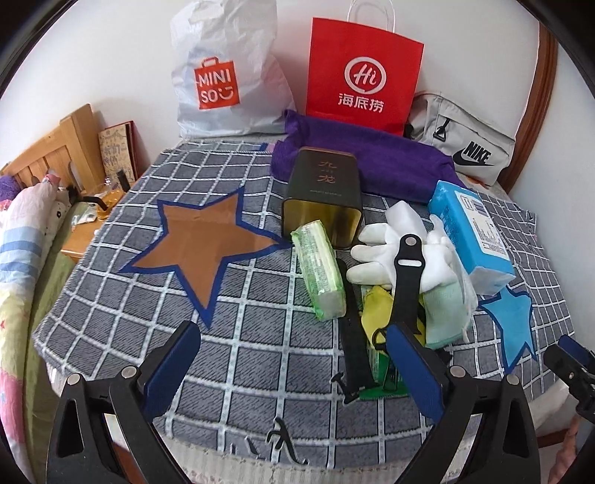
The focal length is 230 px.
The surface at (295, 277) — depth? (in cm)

22.7 cm.

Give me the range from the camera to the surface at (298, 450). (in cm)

Its depth is about 13.0 cm.

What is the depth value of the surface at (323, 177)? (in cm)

23.2 cm.

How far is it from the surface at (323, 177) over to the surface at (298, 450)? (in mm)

About 256 mm apart.

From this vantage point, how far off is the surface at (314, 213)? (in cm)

The surface at (314, 213) sits about 22.0 cm away.

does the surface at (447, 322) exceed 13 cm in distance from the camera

Yes

